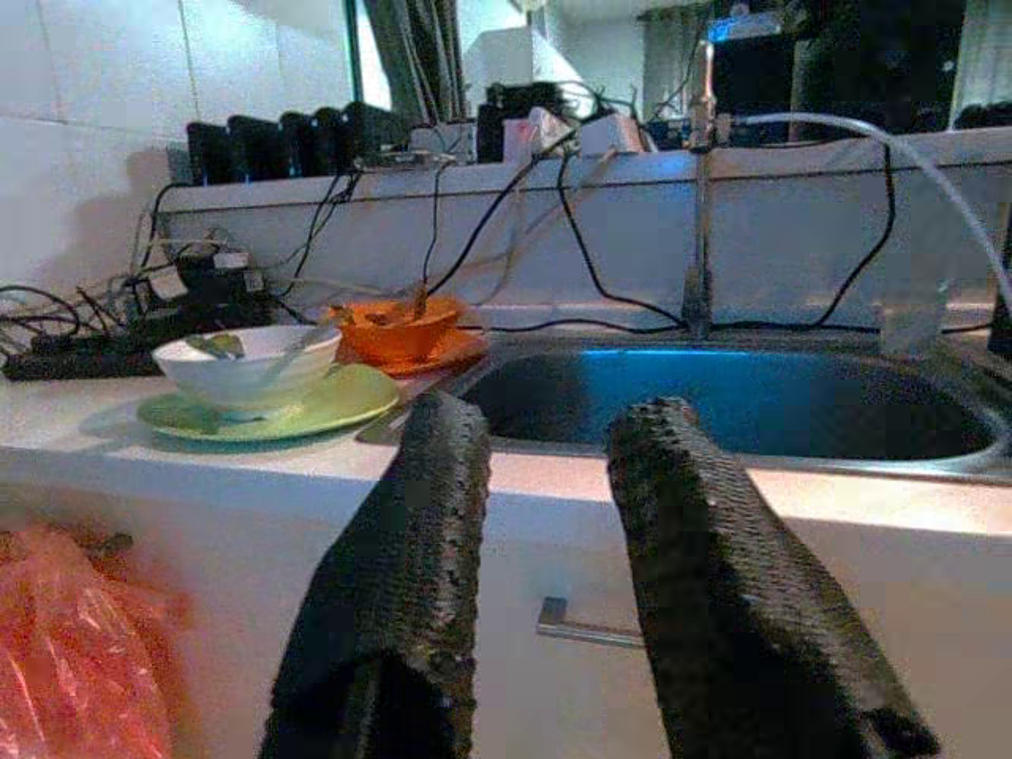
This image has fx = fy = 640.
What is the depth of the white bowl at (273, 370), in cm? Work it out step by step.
True size ≈ 12.9 cm
Opposite edges: (172, 381), (329, 365)
Size in pixels = √((329 − 172)² + (381 − 365)²) = 158 px
Depth = focal length × true size / size in pixels = 640 × 12.9 / 158 = 52.3 cm
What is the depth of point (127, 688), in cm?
50.3
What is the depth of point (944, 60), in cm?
75.0
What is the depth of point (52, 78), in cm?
91.7
